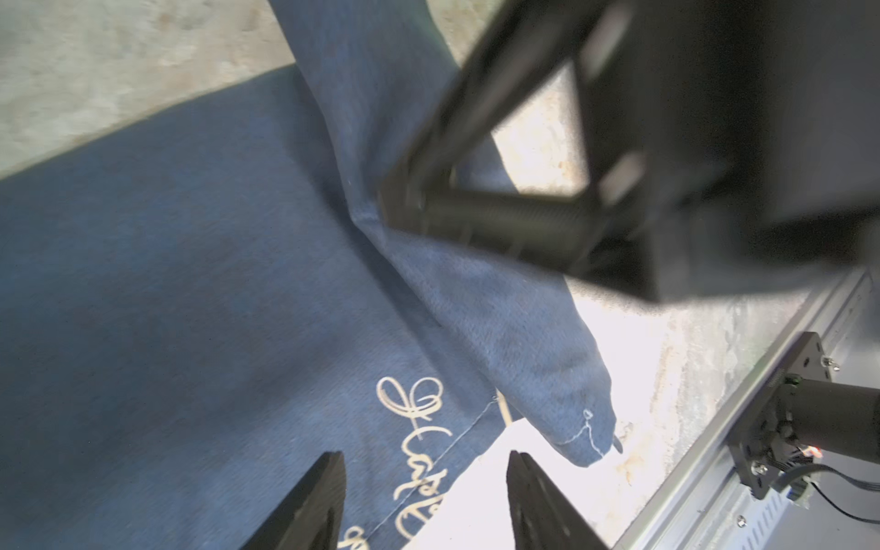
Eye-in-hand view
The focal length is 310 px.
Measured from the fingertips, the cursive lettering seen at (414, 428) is 3.3in away.
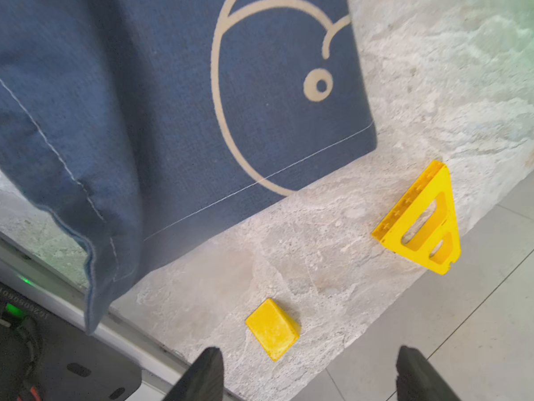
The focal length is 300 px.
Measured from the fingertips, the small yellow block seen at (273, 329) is 7.3in away.
